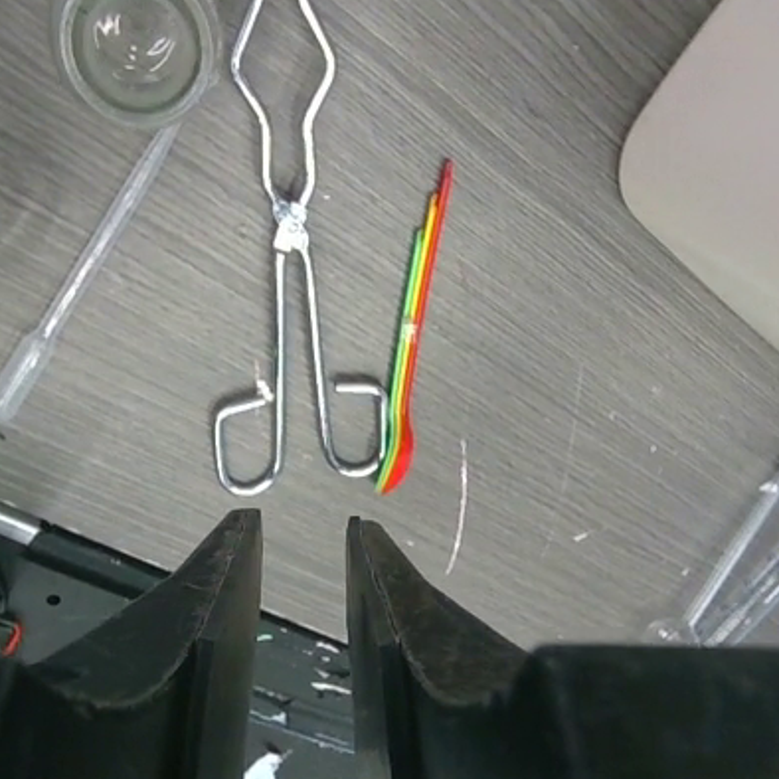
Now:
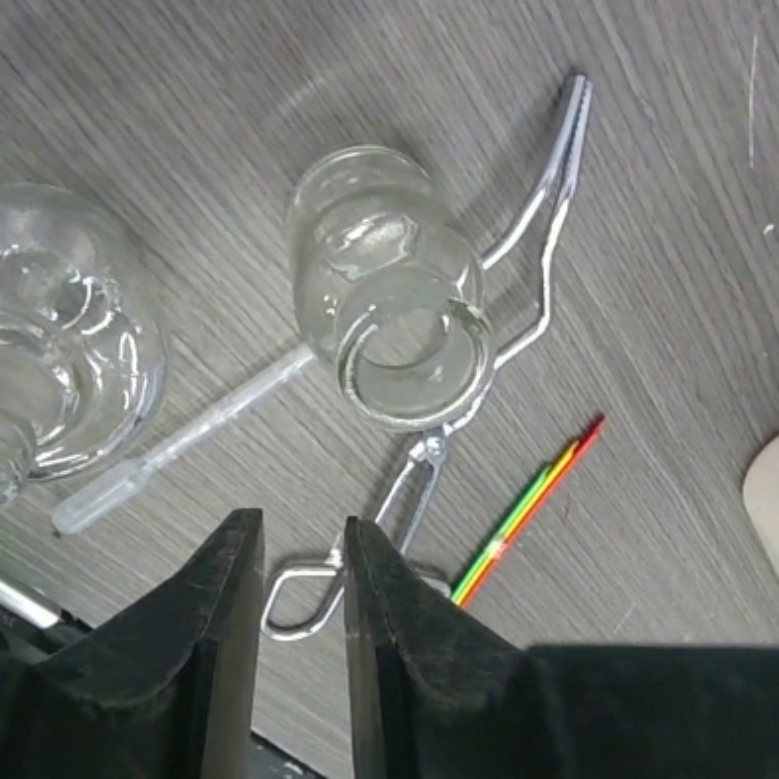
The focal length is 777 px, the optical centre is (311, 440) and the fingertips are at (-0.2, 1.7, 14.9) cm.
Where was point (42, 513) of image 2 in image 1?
out of view
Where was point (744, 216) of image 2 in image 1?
out of view
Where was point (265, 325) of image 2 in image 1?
[97, 160]
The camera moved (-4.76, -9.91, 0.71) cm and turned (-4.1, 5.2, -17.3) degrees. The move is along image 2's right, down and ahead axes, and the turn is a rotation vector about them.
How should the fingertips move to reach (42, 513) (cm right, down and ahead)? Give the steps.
Match in image 1: out of view, so can't triangulate
Depth ≈ 28.1 cm
Right of the camera = (x - centre x) * depth / focal length = (42 - 311) * 28.1 / 777 = -9.7 cm
Down from the camera = (y - centre y) * depth / focal length = (513 - 440) * 28.1 / 777 = 2.6 cm
Offset = (right, down, depth) - fingertips = (-9.7, 2.6, 28.1) - (-0.2, 1.7, 14.9) = (-9.5, 0.9, 13.2) cm
Is that point where the fingertips would close? no
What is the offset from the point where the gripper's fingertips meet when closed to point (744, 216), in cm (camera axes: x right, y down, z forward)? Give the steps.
Match in image 1: out of view, so can't triangulate
Depth ≈ 23.5 cm
Right of the camera ≈ 13.3 cm
Down from the camera ≈ -6.9 cm
Offset = (right, down, depth) - fingertips = (13.3, -6.9, 23.5) - (-0.2, 1.7, 14.9) = (13.5, -8.6, 8.6) cm
Is that point where the fingertips would close? no
